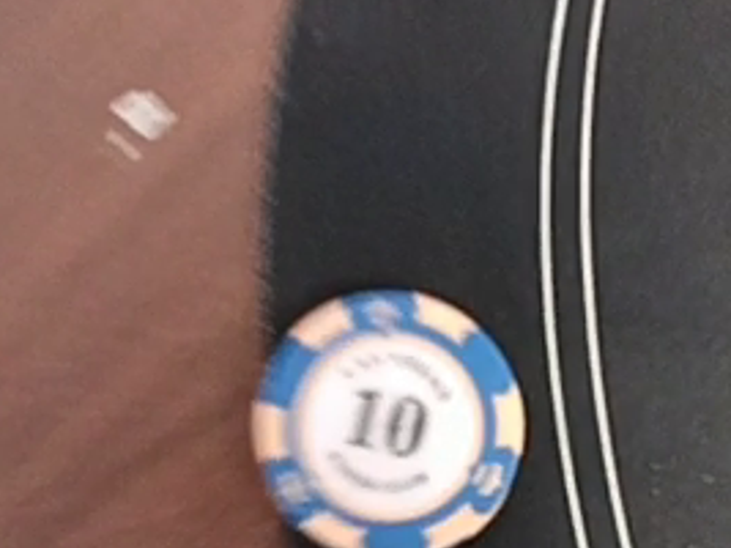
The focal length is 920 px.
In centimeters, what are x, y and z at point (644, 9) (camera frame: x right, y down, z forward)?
(4.6, -4.5, 14.5)

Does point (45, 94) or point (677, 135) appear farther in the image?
point (45, 94)

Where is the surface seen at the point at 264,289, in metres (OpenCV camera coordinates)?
(-0.017, 0.002, 0.153)

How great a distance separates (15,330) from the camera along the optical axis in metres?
0.16

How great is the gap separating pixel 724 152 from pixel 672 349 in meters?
0.03

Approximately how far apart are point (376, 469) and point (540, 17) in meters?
0.08

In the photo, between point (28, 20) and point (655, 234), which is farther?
point (28, 20)

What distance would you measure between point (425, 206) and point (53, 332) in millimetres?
70

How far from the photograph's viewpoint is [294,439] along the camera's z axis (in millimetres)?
139

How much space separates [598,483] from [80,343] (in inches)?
3.60

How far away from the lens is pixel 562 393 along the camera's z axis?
139 mm

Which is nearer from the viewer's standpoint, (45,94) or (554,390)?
(554,390)

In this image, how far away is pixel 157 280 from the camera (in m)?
0.16

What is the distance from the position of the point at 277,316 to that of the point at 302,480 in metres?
0.03

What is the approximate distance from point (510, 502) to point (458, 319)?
0.097 ft

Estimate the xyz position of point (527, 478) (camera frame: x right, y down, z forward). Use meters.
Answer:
(0.025, 0.031, 0.138)

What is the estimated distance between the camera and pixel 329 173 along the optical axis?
0.496ft

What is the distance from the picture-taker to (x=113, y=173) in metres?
0.16

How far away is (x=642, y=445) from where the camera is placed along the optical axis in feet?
0.44

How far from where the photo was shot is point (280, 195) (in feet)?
0.50

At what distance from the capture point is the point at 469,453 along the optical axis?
13.3cm
